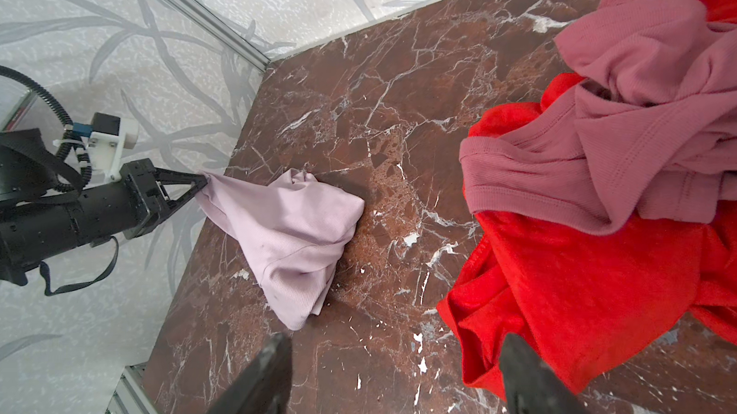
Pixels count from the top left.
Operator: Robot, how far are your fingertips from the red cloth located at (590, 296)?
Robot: Distance is 0.178m.
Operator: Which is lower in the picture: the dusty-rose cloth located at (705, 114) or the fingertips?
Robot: In the picture, the fingertips appear lower than the dusty-rose cloth located at (705, 114).
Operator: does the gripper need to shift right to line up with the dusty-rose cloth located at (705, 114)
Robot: Yes.
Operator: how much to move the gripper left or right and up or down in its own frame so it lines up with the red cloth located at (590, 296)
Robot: It's 0.135m to the right and 0.078m down in the gripper's frame.
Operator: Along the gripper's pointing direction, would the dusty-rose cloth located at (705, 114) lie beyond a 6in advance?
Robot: No.
